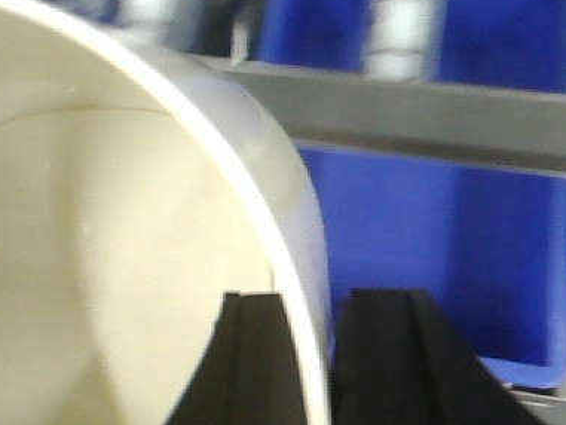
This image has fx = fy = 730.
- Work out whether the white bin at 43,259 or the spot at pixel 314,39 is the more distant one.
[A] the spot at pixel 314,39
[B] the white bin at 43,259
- A
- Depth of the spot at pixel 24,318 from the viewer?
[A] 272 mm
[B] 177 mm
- B
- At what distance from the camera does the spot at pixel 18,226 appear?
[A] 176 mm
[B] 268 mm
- A
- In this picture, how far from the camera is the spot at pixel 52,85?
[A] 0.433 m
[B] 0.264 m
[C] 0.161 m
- C
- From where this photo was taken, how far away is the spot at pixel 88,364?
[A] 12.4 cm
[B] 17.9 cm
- B
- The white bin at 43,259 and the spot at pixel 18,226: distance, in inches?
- 0.4 in.
